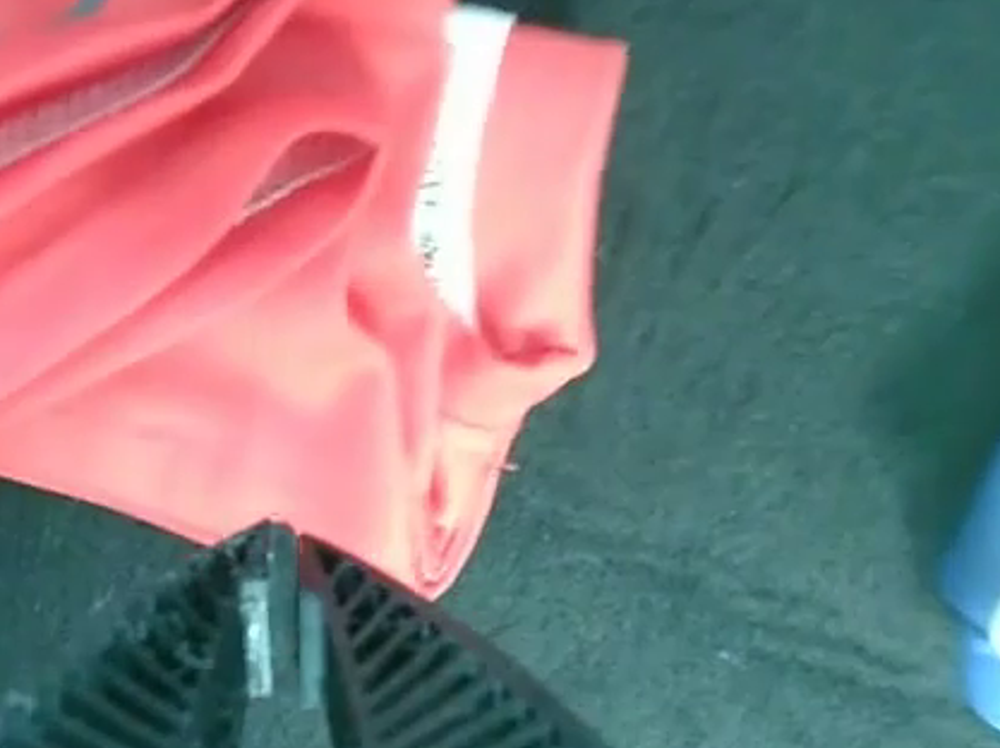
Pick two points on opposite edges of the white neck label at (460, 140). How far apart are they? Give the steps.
Physical size ≈ 4.3 cm
Edge pixels: (439, 297), (479, 7)
Size in pixels = √((479 - 439)² + (297 - 7)²) = 293 px
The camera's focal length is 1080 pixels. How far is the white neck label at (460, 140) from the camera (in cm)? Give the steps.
Distance = focal length · physical size / size in pixels = 1080 · 4.3 / 293 = 15.8 cm
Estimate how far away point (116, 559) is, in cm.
21.3
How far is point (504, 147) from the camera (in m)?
0.163
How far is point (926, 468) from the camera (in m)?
0.209
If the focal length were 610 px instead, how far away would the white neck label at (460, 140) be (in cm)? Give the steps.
Distance = focal length · physical size / size in pixels = 610 · 4.3 / 293 = 9.0 cm
